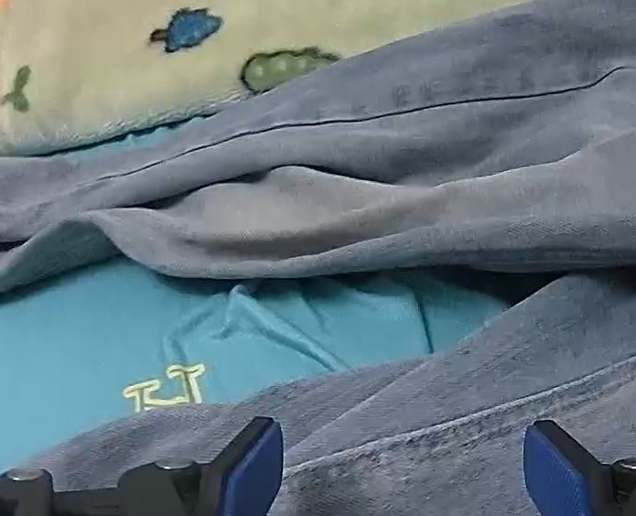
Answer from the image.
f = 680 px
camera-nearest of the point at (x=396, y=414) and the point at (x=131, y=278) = point at (x=396, y=414)
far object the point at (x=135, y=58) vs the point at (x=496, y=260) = point at (x=135, y=58)
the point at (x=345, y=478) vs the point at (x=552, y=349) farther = point at (x=552, y=349)
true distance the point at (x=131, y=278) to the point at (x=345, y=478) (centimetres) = 19.9
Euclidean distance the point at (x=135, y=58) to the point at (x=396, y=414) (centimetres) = 40.4
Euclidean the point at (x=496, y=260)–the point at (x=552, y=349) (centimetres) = 5.0
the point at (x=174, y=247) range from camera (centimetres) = 30.4
